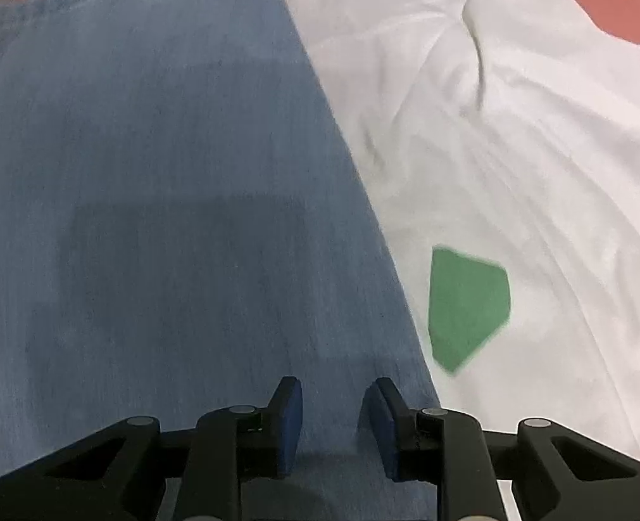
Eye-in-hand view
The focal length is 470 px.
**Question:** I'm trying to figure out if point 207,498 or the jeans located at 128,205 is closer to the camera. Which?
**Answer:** Point 207,498 is nearer the lens.

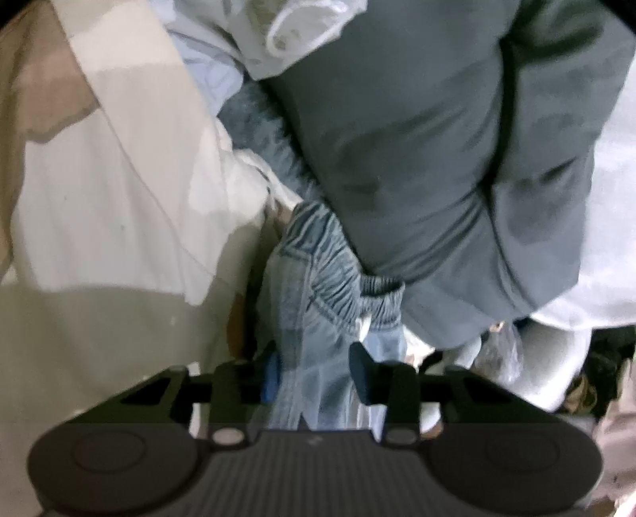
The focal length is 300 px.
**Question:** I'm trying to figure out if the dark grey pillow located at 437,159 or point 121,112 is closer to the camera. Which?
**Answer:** Point 121,112 is nearer the lens.

